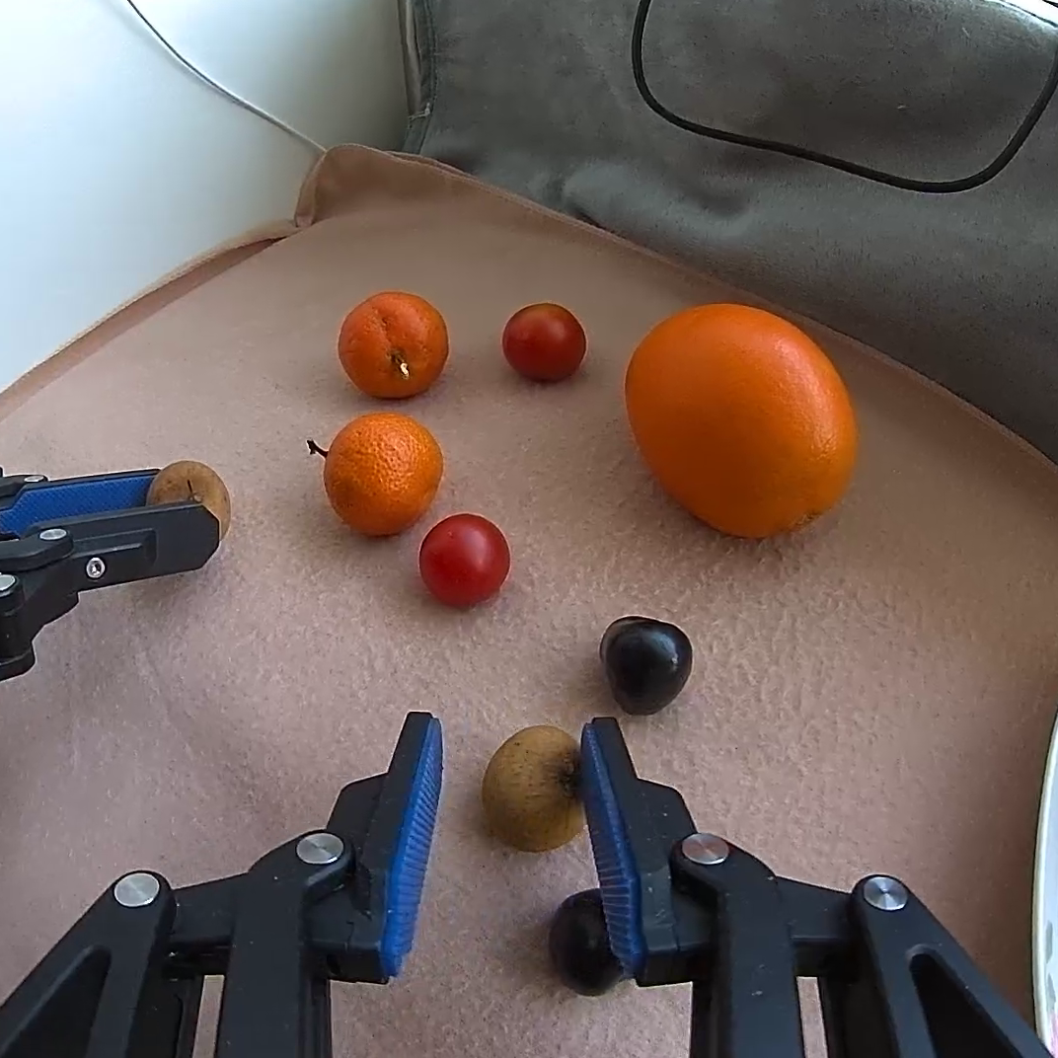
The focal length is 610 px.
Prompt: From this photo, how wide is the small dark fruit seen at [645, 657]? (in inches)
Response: Just about 0.8 in.

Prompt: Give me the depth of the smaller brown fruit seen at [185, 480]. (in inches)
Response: It's roughly 6.2 in from the lens.

